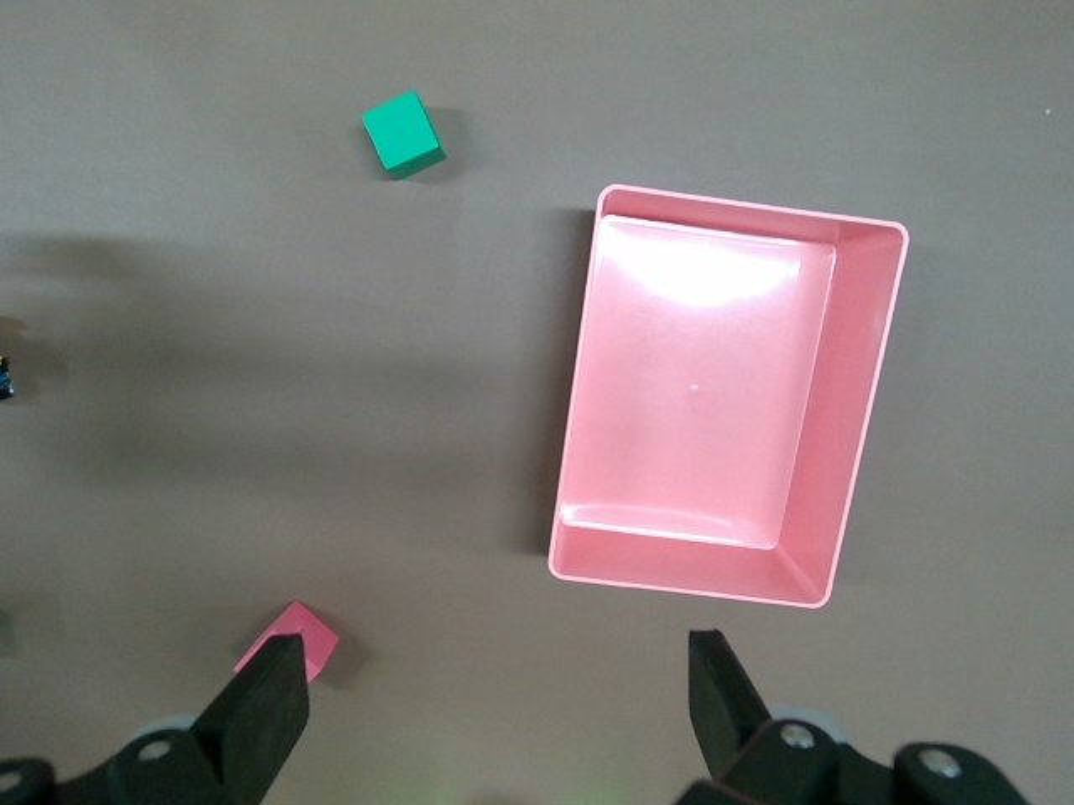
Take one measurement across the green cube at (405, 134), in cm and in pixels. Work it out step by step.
Actual span ~ 5.0 cm
Edge pixels: (375, 149), (430, 123)
Span in the image = sqrt((430 - 375)**2 + (149 - 123)**2) = 61 px
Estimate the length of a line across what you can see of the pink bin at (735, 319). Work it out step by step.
Actual span ~ 25.1 cm
Edge pixels: (575, 379), (866, 419)
Span in the image = sqrt((866 - 575)**2 + (419 - 379)**2) = 294 px
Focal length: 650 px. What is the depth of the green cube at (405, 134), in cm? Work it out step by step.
Distance = focal length * actual span / span in the image = 650 * 5.0 / 61 = 53.3 cm
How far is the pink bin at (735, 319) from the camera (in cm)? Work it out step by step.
Distance = focal length * actual span / span in the image = 650 * 25.1 / 294 = 55.5 cm
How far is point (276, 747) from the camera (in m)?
0.132
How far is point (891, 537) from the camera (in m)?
0.640
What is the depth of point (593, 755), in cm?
68.8
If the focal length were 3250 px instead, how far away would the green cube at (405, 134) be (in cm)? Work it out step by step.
Distance = focal length * actual span / span in the image = 3250 * 5.0 / 61 = 266.4 cm
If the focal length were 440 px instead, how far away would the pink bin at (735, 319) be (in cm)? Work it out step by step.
Distance = focal length * actual span / span in the image = 440 * 25.1 / 294 = 37.6 cm
